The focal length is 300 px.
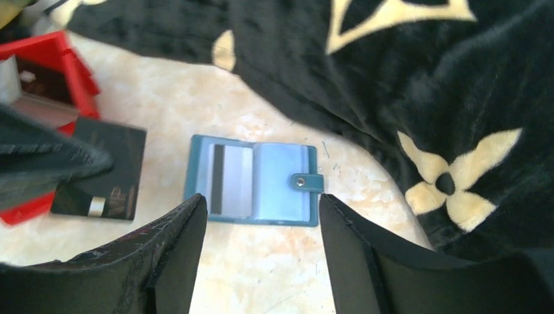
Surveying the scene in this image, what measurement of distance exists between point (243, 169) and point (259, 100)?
10.6cm

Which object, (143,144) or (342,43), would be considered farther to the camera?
(342,43)

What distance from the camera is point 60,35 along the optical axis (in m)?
0.324

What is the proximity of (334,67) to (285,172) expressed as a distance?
13.4 cm

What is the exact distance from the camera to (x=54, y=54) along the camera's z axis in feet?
1.096

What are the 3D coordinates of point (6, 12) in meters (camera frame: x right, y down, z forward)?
(-0.332, -0.177, 0.357)

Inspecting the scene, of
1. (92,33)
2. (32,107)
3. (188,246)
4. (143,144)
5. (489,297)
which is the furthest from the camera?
(92,33)

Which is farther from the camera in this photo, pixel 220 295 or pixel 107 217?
pixel 220 295

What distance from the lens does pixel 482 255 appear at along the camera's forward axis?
0.318 meters

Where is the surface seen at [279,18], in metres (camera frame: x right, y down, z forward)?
(0.002, -0.142, 0.305)

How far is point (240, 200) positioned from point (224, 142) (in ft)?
0.248

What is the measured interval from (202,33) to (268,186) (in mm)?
213

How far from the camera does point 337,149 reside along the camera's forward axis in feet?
1.296

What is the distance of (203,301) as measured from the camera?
1.025 ft

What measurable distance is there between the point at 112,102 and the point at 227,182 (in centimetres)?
19.3

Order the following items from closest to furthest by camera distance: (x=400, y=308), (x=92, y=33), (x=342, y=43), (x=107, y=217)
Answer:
1. (x=400, y=308)
2. (x=107, y=217)
3. (x=342, y=43)
4. (x=92, y=33)

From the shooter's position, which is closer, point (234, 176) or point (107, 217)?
point (107, 217)

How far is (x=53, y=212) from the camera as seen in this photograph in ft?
0.645

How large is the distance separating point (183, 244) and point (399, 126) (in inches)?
10.68

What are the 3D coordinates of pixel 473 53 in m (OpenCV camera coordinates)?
(0.166, -0.087, 0.251)

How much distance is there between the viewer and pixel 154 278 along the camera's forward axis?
8.0 cm

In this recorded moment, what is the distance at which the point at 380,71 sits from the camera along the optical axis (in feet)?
0.944

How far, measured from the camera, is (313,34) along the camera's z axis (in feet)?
0.967
